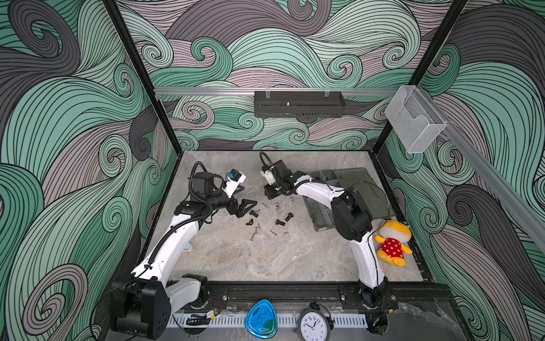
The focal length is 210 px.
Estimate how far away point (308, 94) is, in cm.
96.6
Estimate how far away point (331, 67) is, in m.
0.899
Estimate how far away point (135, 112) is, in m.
0.875
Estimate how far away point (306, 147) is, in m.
1.263
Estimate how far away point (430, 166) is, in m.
0.865
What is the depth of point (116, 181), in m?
0.772
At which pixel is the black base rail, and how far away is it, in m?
(409, 296), 0.768 m
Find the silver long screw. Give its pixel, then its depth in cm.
(256, 227), 92.9 cm
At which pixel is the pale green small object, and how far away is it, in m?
(187, 248), 0.842 m
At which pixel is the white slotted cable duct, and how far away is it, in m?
(289, 321), 0.710 m
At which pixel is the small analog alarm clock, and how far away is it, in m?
(316, 323), 0.680 m
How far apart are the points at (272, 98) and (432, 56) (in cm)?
66.9
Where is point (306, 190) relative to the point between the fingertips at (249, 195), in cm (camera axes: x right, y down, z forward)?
19.7, -2.8, -9.5
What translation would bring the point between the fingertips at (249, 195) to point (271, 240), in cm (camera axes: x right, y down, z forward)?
8.2, 21.0, 11.2
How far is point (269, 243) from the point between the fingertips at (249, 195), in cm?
25.7
